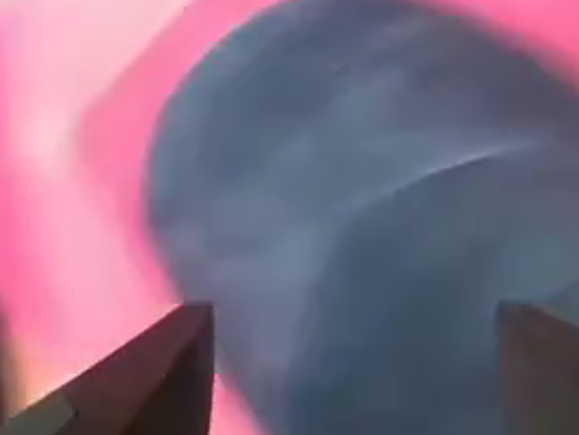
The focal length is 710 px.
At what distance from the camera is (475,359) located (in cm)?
19.1

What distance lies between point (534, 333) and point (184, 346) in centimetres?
4.5

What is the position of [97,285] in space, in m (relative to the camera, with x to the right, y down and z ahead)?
(-0.070, 0.025, 0.259)

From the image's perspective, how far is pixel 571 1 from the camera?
0.688 feet

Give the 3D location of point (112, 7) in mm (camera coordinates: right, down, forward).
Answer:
(-65, -77, 259)

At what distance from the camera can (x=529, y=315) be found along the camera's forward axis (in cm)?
9.7

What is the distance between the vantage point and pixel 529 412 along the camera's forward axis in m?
0.092

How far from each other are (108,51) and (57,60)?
0.022m

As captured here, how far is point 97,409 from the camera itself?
7.2cm

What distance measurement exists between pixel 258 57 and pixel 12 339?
149 millimetres

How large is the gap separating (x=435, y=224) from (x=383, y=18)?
0.208 feet

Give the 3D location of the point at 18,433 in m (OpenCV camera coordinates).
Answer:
(-0.026, 0.020, 0.067)

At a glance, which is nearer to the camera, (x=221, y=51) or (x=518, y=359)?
(x=518, y=359)

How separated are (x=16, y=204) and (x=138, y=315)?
0.223 ft

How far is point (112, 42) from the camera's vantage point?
259 mm

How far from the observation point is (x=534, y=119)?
192 mm

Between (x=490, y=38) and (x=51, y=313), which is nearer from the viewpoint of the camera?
(x=490, y=38)

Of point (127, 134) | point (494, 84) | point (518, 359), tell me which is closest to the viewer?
point (518, 359)

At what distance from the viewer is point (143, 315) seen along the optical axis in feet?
0.825

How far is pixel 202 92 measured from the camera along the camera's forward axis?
223 millimetres

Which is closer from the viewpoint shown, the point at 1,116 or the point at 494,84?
the point at 494,84

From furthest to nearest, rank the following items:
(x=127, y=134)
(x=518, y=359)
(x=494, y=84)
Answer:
(x=127, y=134) > (x=494, y=84) > (x=518, y=359)

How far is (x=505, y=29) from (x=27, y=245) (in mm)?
188
